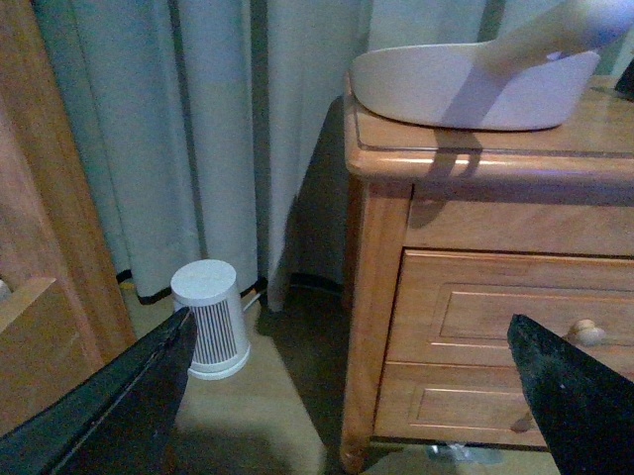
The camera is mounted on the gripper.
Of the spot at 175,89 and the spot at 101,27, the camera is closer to the spot at 101,27.
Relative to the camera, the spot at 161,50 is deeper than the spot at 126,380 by 55.6 centimetres.
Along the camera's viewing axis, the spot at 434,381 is 44.5 centimetres out.
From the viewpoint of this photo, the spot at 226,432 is 65.2 centimetres away.
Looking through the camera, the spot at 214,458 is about 61.3 centimetres away.
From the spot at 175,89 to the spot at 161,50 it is 6.2 centimetres.
